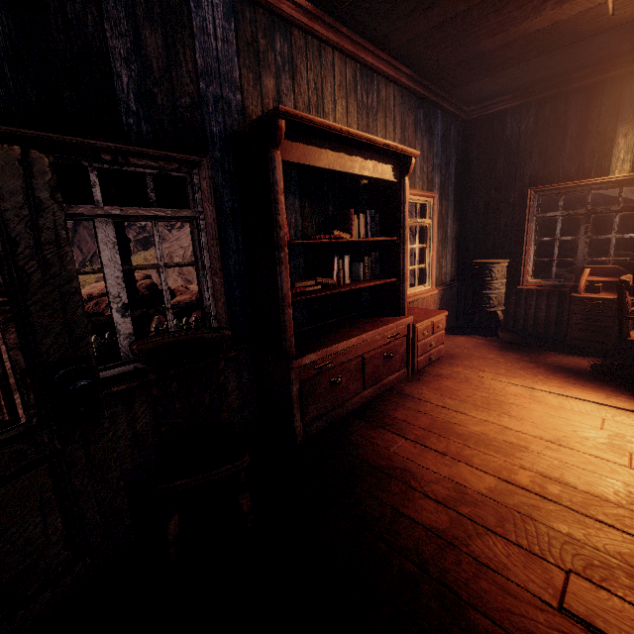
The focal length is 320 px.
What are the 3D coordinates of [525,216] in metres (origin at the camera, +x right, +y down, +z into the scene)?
(3.49, -1.68, 5.30)

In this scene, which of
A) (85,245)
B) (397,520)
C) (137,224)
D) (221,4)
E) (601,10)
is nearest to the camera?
(397,520)

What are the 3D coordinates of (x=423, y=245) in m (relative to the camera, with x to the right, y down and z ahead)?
(1.78, -1.20, 5.31)

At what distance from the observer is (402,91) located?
435 cm

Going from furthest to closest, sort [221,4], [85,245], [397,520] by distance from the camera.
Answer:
1. [85,245]
2. [221,4]
3. [397,520]

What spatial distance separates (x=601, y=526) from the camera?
6.20ft

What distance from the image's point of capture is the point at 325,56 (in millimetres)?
3320

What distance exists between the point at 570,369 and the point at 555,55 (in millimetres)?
4050

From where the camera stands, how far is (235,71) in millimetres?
2658

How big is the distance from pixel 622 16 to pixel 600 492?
4795mm

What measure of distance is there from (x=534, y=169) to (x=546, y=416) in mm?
4181

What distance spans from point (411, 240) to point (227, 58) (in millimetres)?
12267

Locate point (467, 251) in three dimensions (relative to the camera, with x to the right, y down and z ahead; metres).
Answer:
(2.91, -1.28, 6.14)

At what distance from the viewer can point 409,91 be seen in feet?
14.5

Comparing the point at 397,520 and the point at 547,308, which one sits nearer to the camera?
the point at 397,520

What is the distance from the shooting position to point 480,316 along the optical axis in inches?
242

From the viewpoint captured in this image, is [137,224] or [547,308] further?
[137,224]

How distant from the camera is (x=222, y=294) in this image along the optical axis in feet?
8.93

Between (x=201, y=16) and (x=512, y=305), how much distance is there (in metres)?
5.90

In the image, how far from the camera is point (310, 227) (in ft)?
11.3

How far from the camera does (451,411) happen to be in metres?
3.23

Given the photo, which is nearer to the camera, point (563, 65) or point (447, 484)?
point (447, 484)

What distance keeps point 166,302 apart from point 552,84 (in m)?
6.21
